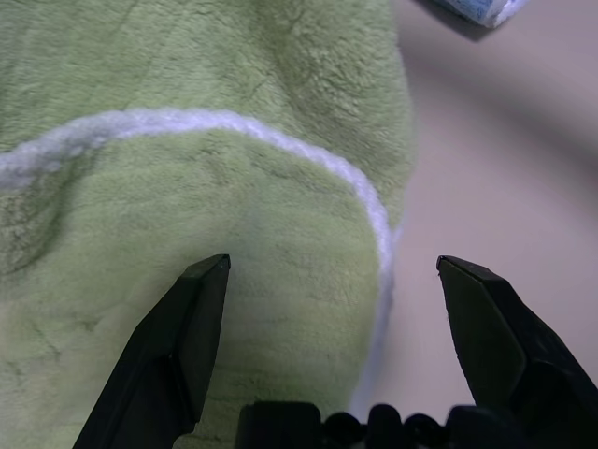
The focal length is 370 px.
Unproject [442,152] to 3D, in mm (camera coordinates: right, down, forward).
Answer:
(93, -51, 240)

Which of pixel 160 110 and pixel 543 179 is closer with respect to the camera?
pixel 160 110

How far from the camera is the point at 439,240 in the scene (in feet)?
0.70

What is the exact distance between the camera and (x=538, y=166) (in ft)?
0.81

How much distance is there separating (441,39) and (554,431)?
30.0cm

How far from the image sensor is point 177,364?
77 mm

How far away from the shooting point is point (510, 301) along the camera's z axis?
3.48 inches

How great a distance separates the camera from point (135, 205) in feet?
0.55

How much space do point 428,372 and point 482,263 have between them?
0.07m

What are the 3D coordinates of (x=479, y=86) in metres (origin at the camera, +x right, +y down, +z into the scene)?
(0.135, -0.108, 0.274)

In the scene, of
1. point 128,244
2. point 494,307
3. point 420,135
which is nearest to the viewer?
point 494,307

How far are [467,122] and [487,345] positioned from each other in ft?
0.68

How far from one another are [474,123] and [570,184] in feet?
0.25

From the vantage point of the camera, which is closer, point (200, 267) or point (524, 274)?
point (200, 267)

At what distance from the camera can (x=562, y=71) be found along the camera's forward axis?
0.979ft

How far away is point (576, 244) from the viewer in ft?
0.74

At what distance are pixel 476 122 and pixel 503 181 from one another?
0.05 m

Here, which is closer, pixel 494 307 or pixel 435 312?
pixel 494 307

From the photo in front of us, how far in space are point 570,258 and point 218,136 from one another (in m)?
0.22

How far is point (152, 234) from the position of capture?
16.6 centimetres

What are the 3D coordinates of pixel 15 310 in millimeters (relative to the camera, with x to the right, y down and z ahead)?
(-115, 32, 146)

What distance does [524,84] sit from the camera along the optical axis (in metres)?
0.28

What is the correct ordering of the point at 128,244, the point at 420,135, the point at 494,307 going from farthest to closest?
the point at 420,135 > the point at 128,244 > the point at 494,307
